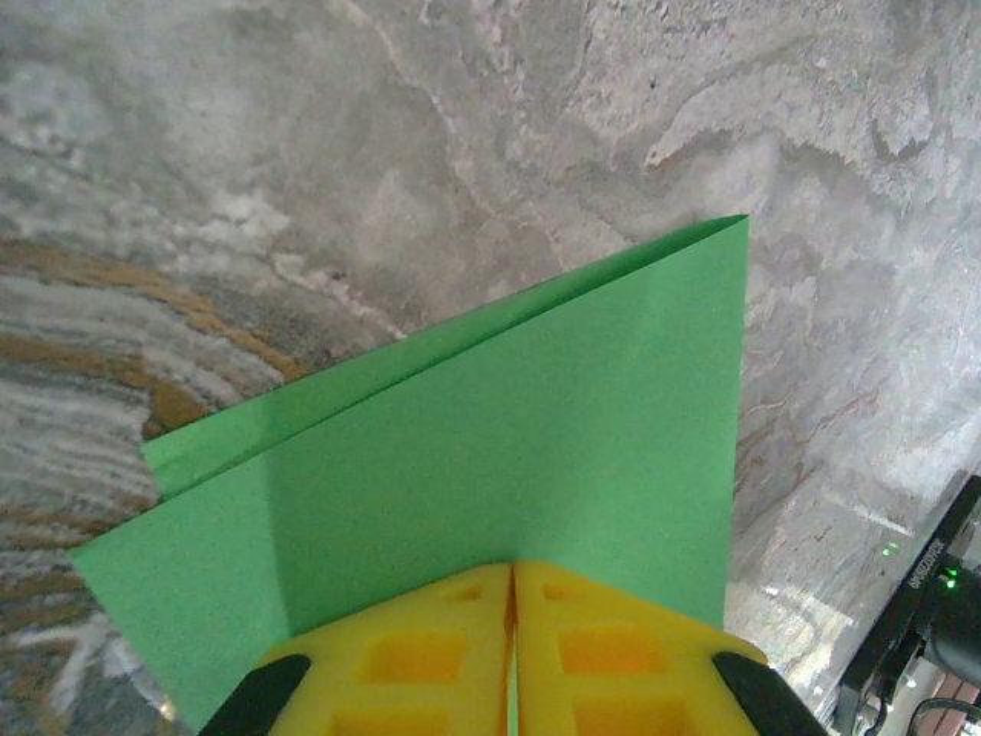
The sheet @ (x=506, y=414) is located 32 mm from the end effector's fingertips.
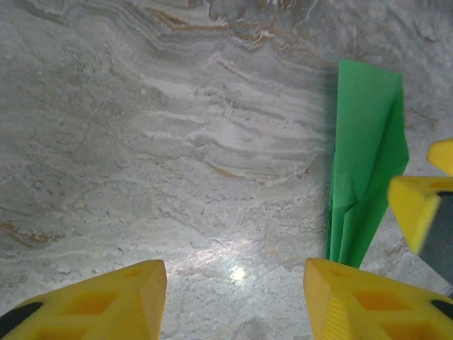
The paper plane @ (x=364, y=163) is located 157 mm from the end effector's fingertips.
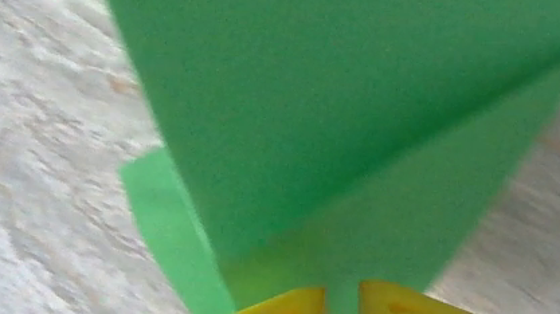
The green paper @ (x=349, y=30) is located 49 mm from the end effector's fingertips.
